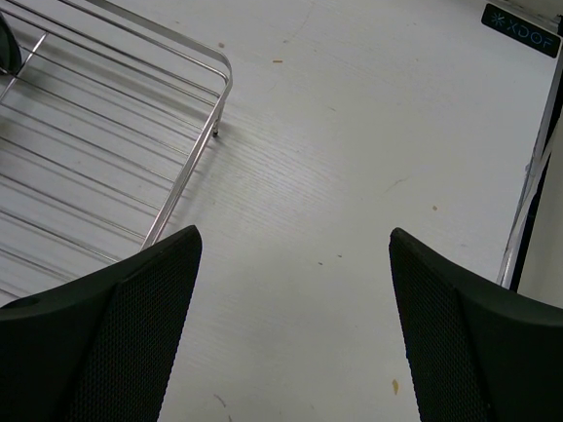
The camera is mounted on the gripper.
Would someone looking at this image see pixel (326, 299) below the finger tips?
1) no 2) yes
2
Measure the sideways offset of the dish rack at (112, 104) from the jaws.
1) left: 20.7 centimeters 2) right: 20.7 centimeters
1
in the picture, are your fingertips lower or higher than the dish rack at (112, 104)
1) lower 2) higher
1
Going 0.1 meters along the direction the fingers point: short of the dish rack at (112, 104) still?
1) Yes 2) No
1
